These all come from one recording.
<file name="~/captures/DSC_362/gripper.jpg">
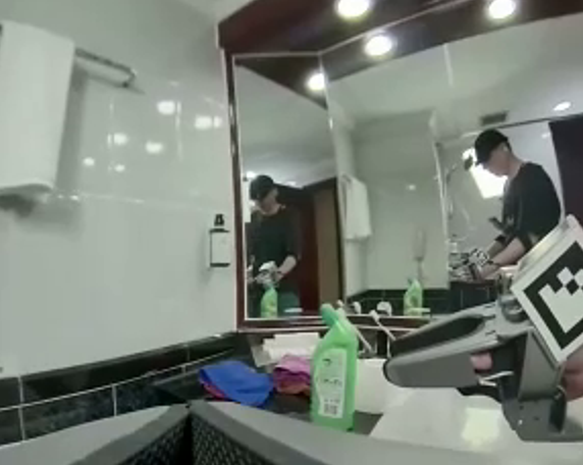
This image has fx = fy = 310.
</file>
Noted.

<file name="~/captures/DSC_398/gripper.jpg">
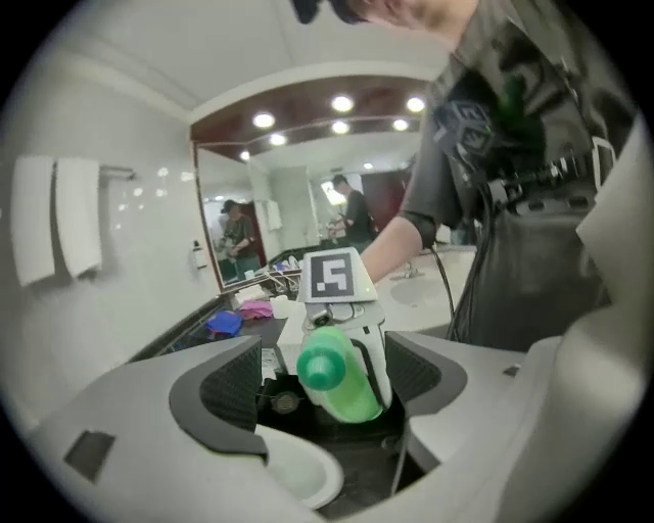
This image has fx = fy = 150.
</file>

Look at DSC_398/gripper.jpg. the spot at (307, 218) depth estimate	244.4 cm
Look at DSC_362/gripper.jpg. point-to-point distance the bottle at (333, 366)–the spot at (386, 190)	208.4 cm
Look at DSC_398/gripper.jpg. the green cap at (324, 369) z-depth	7.3 cm
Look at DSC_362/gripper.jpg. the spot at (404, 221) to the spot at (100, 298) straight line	221.7 cm
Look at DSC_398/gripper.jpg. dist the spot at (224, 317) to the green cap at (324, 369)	86.9 cm
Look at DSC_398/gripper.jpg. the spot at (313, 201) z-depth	240.1 cm
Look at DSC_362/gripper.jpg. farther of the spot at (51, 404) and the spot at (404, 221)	The spot at (404, 221)
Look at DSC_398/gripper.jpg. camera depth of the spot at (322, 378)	7.0 cm
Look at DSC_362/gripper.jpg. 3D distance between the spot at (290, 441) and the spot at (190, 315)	84.2 cm
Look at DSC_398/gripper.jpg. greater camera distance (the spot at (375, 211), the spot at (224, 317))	The spot at (375, 211)
